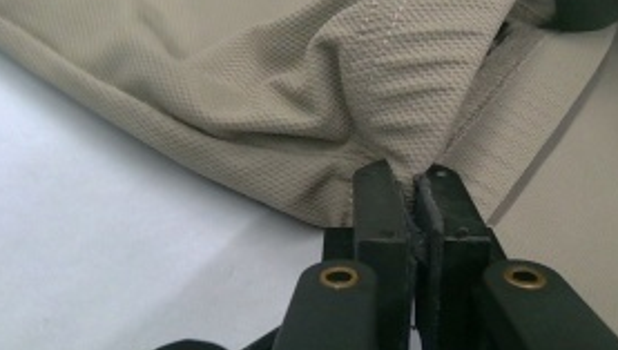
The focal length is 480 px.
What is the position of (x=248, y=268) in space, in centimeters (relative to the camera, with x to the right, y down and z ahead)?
(-1.3, 2.1, 10.7)

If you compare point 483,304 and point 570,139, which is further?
point 570,139

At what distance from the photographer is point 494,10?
10.7cm

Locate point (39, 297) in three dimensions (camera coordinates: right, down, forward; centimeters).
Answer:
(-6.1, 2.8, 11.3)

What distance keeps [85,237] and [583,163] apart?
0.146 meters

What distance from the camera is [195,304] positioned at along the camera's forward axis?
0.380 feet

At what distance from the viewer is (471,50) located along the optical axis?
4.00 inches

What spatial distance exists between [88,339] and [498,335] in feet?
0.290

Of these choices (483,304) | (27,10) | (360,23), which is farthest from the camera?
(27,10)

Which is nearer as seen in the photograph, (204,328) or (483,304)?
(483,304)

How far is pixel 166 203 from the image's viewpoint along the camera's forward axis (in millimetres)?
116

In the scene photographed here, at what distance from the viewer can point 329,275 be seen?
74 mm

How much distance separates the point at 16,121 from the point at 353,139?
93mm

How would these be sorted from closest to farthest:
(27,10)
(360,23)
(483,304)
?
(483,304), (360,23), (27,10)

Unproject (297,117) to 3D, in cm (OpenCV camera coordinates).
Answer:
(-0.2, -1.4, 11.5)

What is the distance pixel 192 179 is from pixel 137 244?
0.022 metres

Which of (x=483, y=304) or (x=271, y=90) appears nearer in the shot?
(x=483, y=304)

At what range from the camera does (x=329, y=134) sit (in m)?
0.113

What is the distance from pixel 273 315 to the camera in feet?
0.366

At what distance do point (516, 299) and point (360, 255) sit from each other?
0.99 inches

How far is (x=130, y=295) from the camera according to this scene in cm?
11.5

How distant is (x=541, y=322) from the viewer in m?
0.058

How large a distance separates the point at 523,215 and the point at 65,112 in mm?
125
